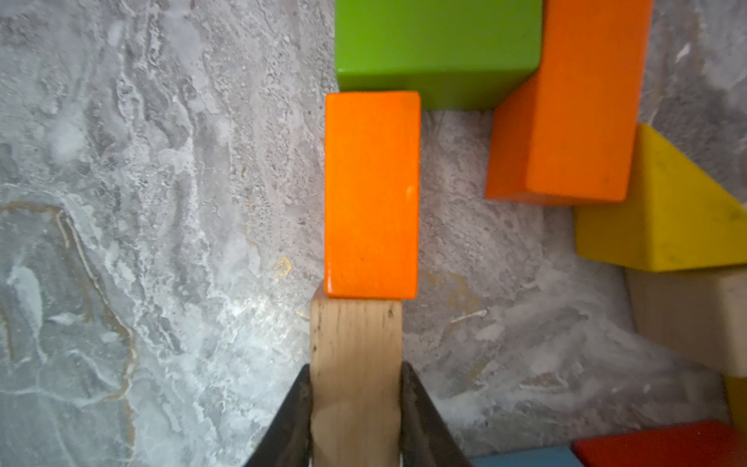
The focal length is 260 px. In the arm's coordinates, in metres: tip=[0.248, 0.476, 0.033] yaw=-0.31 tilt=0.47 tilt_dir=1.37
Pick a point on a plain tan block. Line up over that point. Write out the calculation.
Plain tan block: at (355, 348)
Going straight down, the gripper lands at: (360, 379)
Error right in the picture ≈ -0.001 m
Error up in the picture ≈ 0.016 m
Picture right, in the arm's axes = (cos(yaw), sin(yaw)) = (cos(-0.31), sin(-0.31)) = (0.952, -0.305)
Picture up, in the arm's axes = (-sin(yaw), cos(yaw)) = (0.305, 0.952)
Move = error right × picture right + error up × picture up = -0.001 × (0.952, -0.305) + 0.016 × (0.305, 0.952) = (0.004, 0.016) m
New position = tip + move = (0.248, 0.476) + (0.004, 0.016) = (0.252, 0.492) m
Length of the move = √(0.004² + 0.016²) = 0.016 m
Lined up before the move (within 0.02 m)? 0.016 < 0.02, so yes
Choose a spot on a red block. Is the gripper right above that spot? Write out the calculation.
Red block: at (654, 445)
Going straight down, the gripper lands at: (360, 379)
Error right in the picture ≈ 0.113 m
Error up in the picture ≈ -0.026 m
Picture right, in the arm's axes = (cos(yaw), sin(yaw)) = (cos(-0.31), sin(-0.31)) = (0.952, -0.305)
Picture up, in the arm's axes = (-sin(yaw), cos(yaw)) = (0.305, 0.952)
Move = error right × picture right + error up × picture up = 0.113 × (0.952, -0.305) + (-0.026) × (0.305, 0.952) = (0.100, -0.059) m
New position = tip + move = (0.248, 0.476) + (0.100, -0.059) = (0.348, 0.417) m
Length of the move = √(0.100² + (-0.059)²) = 0.116 m
Lined up (within 0.02 m)? 0.116 ≥ 0.02, so no
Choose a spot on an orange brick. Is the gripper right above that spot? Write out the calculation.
Orange brick: at (371, 194)
Going straight down, the gripper lands at: (360, 379)
Error right in the picture ≈ 0.004 m
Error up in the picture ≈ 0.060 m
Picture right, in the arm's axes = (cos(yaw), sin(yaw)) = (cos(-0.31), sin(-0.31)) = (0.952, -0.305)
Picture up, in the arm's axes = (-sin(yaw), cos(yaw)) = (0.305, 0.952)
Move = error right × picture right + error up × picture up = 0.004 × (0.952, -0.305) + 0.060 × (0.305, 0.952) = (0.022, 0.056) m
New position = tip + move = (0.248, 0.476) + (0.022, 0.056) = (0.270, 0.532) m
Length of the move = √(0.022² + 0.056²) = 0.060 m
Lined up (within 0.02 m)? 0.060 ≥ 0.02, so no
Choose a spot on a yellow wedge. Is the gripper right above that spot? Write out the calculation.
Yellow wedge: at (667, 210)
Going straight down, the gripper lands at: (360, 379)
Error right in the picture ≈ 0.089 m
Error up in the picture ≈ 0.056 m
Picture right, in the arm's axes = (cos(yaw), sin(yaw)) = (cos(-0.31), sin(-0.31)) = (0.952, -0.305)
Picture up, in the arm's axes = (-sin(yaw), cos(yaw)) = (0.305, 0.952)
Move = error right × picture right + error up × picture up = 0.089 × (0.952, -0.305) + 0.056 × (0.305, 0.952) = (0.102, 0.026) m
New position = tip + move = (0.248, 0.476) + (0.102, 0.026) = (0.350, 0.502) m
Length of the move = √(0.102² + 0.026²) = 0.105 m
Lined up (within 0.02 m)? 0.105 ≥ 0.02, so no
